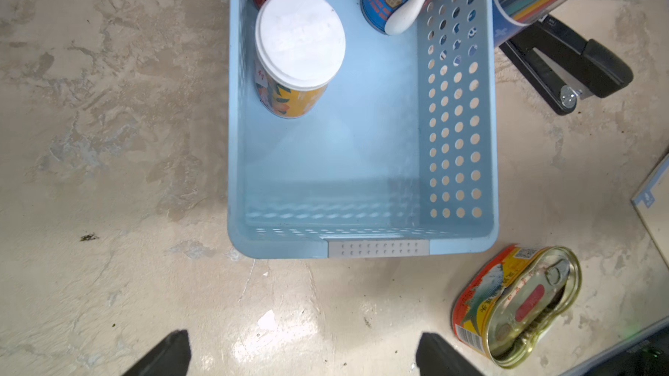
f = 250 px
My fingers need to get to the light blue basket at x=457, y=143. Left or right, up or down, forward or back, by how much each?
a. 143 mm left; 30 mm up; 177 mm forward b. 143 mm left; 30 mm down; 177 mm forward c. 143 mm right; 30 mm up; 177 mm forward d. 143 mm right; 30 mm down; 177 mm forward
c
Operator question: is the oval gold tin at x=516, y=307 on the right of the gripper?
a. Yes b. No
a
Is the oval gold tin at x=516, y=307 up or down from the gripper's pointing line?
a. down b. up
a
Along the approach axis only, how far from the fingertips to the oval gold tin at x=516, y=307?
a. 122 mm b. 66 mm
a
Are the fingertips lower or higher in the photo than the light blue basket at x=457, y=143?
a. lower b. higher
a
